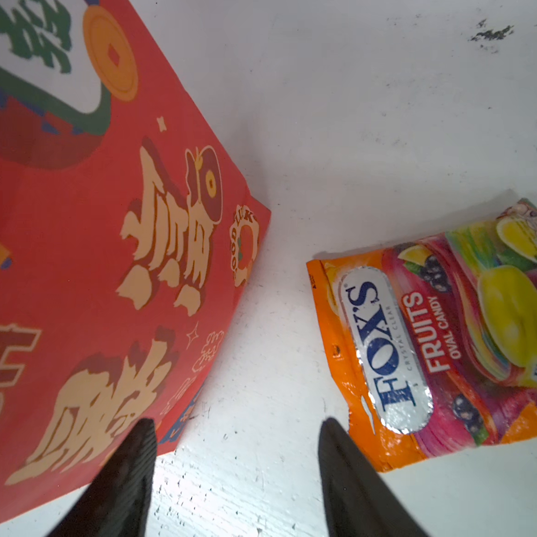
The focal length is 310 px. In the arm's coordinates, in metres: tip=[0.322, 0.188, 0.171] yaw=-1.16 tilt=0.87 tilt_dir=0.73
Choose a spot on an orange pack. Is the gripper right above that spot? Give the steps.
Orange pack: pixel (479, 349)
Spot straight below the gripper: (308, 398)
Offset right in the image ≈ 0.103 m
Offset up in the image ≈ 0.027 m
Image right, in the arm's axes = (cos(yaw), sin(yaw)) = (cos(-1.16), sin(-1.16)) = (0.399, -0.917)
Image up, in the arm's axes = (-sin(yaw), cos(yaw)) = (0.917, 0.399)
Move = offset right × image right + offset up × image up = 0.103 × (0.399, -0.917) + 0.027 × (0.917, 0.399) = (0.066, -0.084) m
New position = tip + move = (0.322, 0.188) + (0.066, -0.084) = (0.388, 0.104) m
Distance to move = √(0.066² + (-0.084)²) = 0.107 m
Lined up (within 0.02 m)? 0.107 ≥ 0.02, so no
